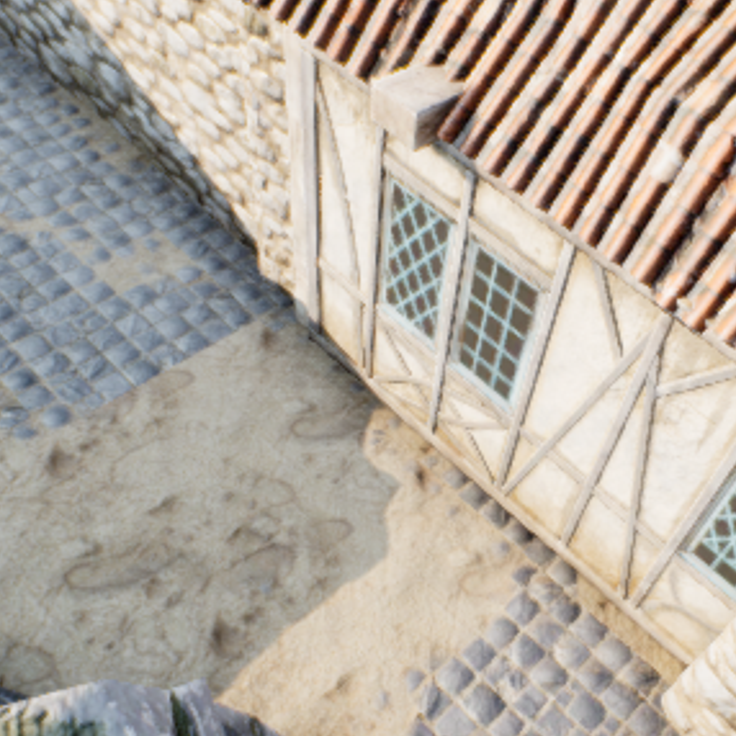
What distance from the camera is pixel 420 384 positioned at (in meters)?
6.82

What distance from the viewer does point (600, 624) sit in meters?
6.10

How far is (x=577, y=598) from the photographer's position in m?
6.24

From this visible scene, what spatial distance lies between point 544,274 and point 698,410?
1248 mm

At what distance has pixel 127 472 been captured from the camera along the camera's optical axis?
6.94 metres

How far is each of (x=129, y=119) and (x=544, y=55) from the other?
567cm

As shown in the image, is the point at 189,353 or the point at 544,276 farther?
the point at 189,353

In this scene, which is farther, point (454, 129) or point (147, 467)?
point (147, 467)

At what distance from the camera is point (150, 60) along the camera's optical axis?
820cm

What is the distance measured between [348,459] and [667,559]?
2.82 m

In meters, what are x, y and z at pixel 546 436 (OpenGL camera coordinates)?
(1.33, -0.51, -5.84)

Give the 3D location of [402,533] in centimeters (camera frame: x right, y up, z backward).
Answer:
(32, -135, -660)

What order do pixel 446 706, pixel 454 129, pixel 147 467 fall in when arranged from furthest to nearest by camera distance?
pixel 147 467
pixel 446 706
pixel 454 129

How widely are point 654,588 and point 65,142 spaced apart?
748 cm

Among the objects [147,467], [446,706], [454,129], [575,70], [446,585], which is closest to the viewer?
[575,70]

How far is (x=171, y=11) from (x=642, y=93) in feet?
14.8

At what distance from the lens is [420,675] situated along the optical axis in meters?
5.86

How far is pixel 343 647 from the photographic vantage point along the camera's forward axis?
19.7 feet

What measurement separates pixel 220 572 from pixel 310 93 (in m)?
3.49

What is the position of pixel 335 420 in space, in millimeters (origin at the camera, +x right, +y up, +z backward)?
(-215, -479, -7311)

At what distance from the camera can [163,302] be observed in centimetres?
813

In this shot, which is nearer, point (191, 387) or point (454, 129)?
point (454, 129)

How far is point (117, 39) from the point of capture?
8.54 metres
